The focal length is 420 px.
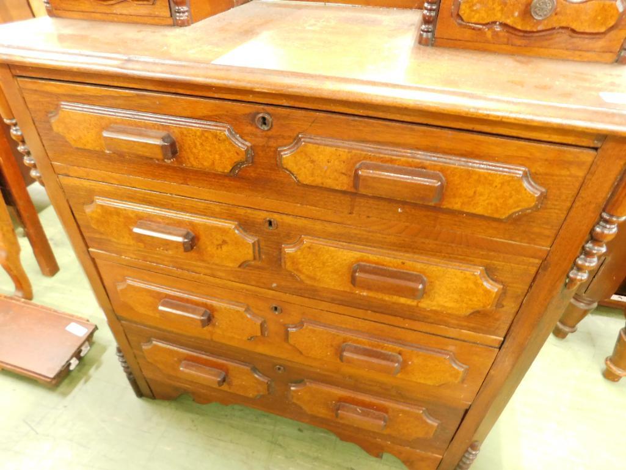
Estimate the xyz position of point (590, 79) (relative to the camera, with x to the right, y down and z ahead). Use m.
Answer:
(0.41, -0.23, 0.61)

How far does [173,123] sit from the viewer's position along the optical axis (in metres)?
0.70

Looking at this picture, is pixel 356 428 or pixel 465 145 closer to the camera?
pixel 465 145

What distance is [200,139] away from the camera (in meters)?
0.70

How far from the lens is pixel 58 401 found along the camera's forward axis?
4.54ft

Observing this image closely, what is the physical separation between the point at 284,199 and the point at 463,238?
31 centimetres

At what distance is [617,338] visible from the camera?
147 cm

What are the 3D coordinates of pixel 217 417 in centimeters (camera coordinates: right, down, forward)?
(-31, 60, 136)

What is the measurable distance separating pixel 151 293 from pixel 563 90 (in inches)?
36.2

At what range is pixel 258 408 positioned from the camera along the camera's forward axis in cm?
123

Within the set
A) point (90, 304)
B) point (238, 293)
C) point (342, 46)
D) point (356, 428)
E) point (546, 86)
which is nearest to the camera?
point (546, 86)

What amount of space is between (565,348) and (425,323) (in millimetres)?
1102

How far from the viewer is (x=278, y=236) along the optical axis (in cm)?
79

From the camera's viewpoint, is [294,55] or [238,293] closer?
[294,55]

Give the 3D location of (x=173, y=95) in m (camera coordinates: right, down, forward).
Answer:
(-0.23, -0.22, 0.67)

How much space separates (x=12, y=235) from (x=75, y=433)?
2.62ft

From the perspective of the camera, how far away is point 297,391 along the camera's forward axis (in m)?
1.08

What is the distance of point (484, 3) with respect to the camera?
2.18 ft

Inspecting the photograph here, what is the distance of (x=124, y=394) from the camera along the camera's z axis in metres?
1.41

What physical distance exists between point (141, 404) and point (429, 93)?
4.38ft

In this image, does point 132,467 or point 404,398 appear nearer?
point 404,398

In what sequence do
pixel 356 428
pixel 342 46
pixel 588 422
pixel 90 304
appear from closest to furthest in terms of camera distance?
pixel 342 46, pixel 356 428, pixel 588 422, pixel 90 304

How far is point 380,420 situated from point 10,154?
159 centimetres
